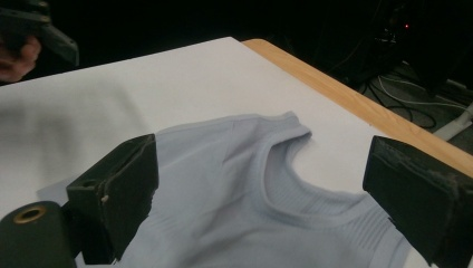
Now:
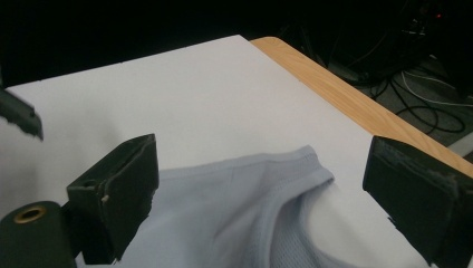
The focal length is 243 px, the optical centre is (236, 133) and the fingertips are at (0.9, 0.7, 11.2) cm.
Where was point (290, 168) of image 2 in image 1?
[277, 124]
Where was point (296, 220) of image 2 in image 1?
[283, 161]
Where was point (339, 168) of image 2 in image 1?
[316, 129]
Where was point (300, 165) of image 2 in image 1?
[284, 123]
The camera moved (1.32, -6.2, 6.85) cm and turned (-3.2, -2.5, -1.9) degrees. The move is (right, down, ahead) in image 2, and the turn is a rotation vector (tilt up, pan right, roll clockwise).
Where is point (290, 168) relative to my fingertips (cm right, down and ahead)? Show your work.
Same point in image 1: (277, 124)
Lens distortion: small
With the camera's turn undone = (277, 124) rotated by (3.2, 2.5, 1.9) degrees = (289, 112)
Parallax in y = 112 - 168 = -56 px
Pixels from centre = 112 - 133 = -21 px
Depth = (focal length * move down - pixels from centre * move ahead) / parallax = (243 * (-6.2) - (-21) * 6.85) / (-56) = (-1506.6 - (-143.85)) / (-56) = -1362.75 / (-56) = 24.3 cm
Right of the camera = (x - centre x) * depth / focal length = (290 - 236) * 24.3 / 243 = 5.4 cm
Down from the camera = (y - centre y) * depth / focal length = (168 - 133) * 24.3 / 243 = 3.5 cm
From the fingertips = (right, down, depth) - fingertips = (5.4, 3.5, 24.3) - (0.9, 0.7, 11.2) = (4.5, 2.8, 13.1) cm
Is that point where the fingertips would close? no
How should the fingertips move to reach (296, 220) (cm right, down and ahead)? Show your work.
Same point in image 1: (283, 161)
Lens distortion: small
With the camera's turn undone = (283, 161) rotated by (3.2, 2.5, 1.9) degrees = (293, 149)
Parallax in y = 149 - 220 = -71 px
Pixels from centre = 149 - 133 = 16 px
Depth = (focal length * move down - pixels from centre * move ahead) / parallax = (243 * (-6.2) - 16 * 6.85) / (-71) = (-1506.6 - 109.6) / (-71) = -1616.2 / (-71) = 22.8 cm
Right of the camera = (x - centre x) * depth / focal length = (296 - 236) * 22.8 / 243 = 5.6 cm
Down from the camera = (y - centre y) * depth / focal length = (220 - 133) * 22.8 / 243 = 8.2 cm
From the fingertips = (right, down, depth) - fingertips = (5.6, 8.2, 22.8) - (0.9, 0.7, 11.2) = (4.7, 7.5, 11.6) cm
Is that point where the fingertips would close? no
